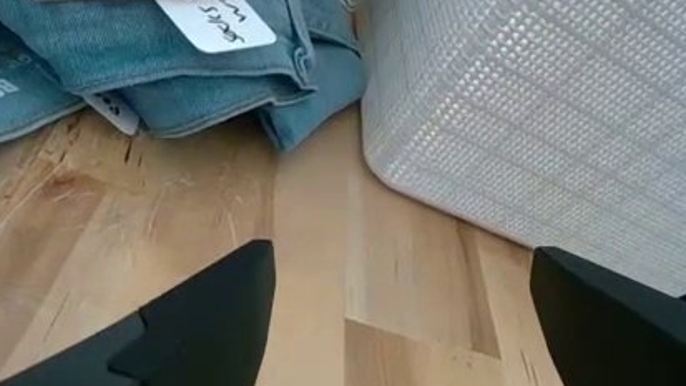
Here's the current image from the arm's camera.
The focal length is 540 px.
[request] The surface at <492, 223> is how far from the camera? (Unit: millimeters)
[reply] 319 millimeters
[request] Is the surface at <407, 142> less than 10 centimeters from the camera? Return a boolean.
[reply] false
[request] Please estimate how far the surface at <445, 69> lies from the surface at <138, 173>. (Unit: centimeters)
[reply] 14 centimeters
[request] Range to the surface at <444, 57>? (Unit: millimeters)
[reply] 248 millimeters
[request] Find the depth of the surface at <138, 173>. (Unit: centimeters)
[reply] 22 centimeters
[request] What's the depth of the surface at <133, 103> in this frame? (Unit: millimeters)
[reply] 230 millimeters
